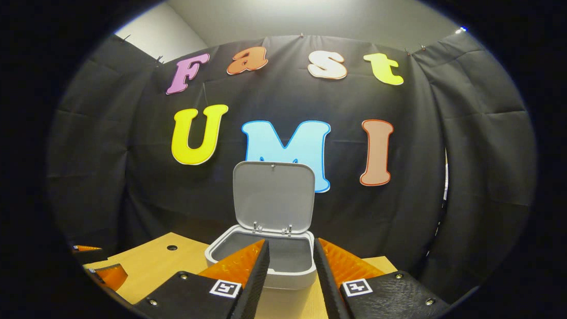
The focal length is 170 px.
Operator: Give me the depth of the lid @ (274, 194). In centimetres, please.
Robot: The lid @ (274, 194) sits about 35.0 cm away.
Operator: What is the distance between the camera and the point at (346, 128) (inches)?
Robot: About 22.5 in.
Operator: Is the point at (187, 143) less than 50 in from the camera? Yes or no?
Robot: Yes.
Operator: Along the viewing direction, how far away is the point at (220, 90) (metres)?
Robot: Approximately 0.653 m.
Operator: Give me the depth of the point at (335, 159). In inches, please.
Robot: Around 22.5 in.
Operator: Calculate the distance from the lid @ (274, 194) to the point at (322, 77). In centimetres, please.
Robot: My estimate is 57.5 cm.
